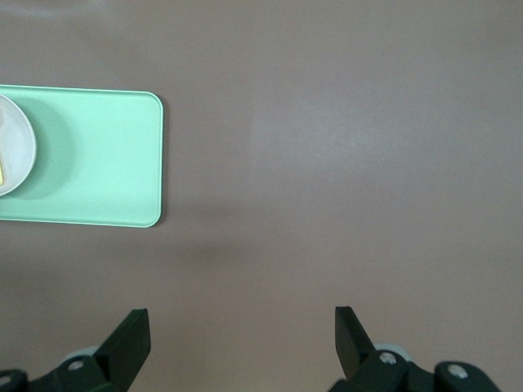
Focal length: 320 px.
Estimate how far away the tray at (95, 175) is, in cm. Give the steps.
True size ≈ 26.8 cm
Edges: (77, 223), (83, 89)
Size in the image = sqrt((83 - 77)^2 + (223 - 89)^2) = 134 px
Distance = focal length * true size / size in the image = 320 * 26.8 / 134 = 64.0 cm
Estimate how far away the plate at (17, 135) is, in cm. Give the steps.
True size ≈ 15.6 cm
Edges: (17, 106), (17, 186)
Size in the image = 186 - 106 = 80 px
Distance = focal length * true size / size in the image = 320 * 15.6 / 80 = 62.4 cm
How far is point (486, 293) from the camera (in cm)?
64.1
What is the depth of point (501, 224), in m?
0.62
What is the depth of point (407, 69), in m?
0.60
